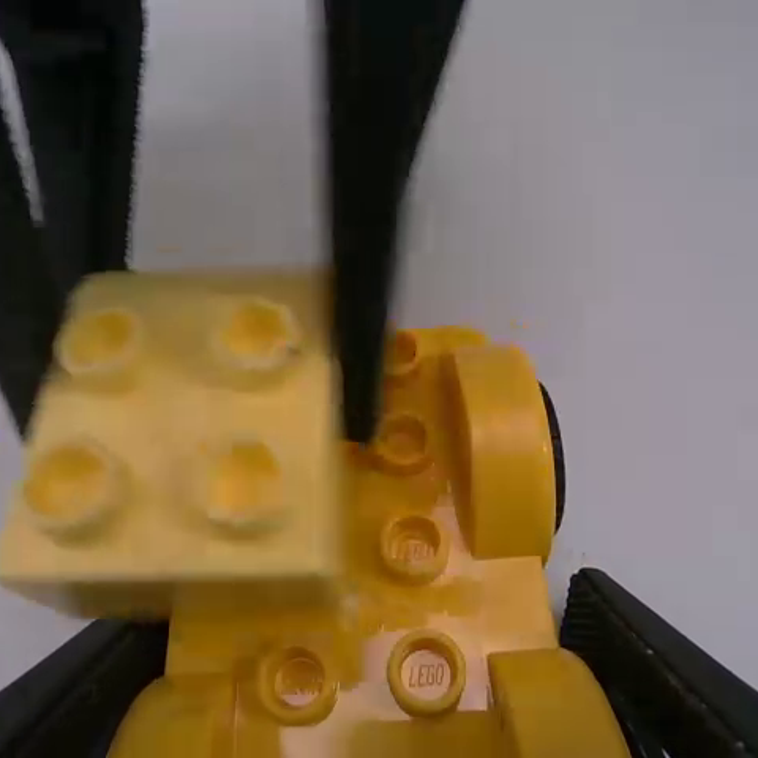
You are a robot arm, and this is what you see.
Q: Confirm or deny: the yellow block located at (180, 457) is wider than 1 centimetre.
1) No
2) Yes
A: 2) Yes
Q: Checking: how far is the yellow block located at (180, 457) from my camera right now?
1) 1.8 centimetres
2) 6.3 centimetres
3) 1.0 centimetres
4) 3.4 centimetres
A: 2) 6.3 centimetres
